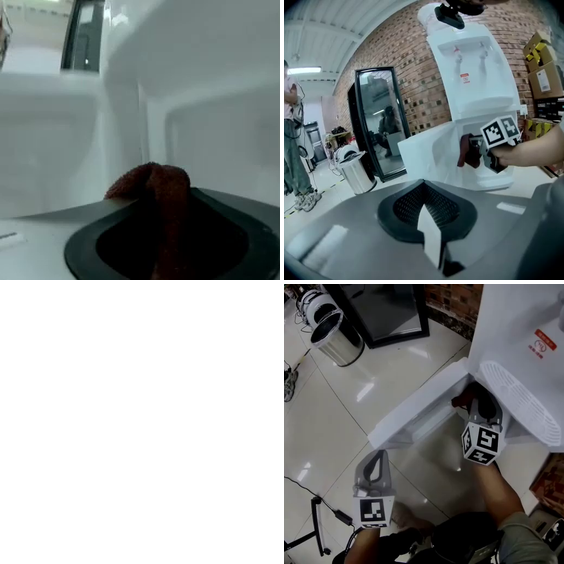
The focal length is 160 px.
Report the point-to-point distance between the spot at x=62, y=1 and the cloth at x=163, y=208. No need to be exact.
402 centimetres
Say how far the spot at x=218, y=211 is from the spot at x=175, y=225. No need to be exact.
3 centimetres
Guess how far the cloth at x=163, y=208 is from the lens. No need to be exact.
9 centimetres
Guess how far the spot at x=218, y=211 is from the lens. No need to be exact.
7 centimetres
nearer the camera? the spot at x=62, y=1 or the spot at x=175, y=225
the spot at x=175, y=225
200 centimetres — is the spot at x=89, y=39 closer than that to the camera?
yes
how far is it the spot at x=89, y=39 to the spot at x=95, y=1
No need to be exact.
23 centimetres
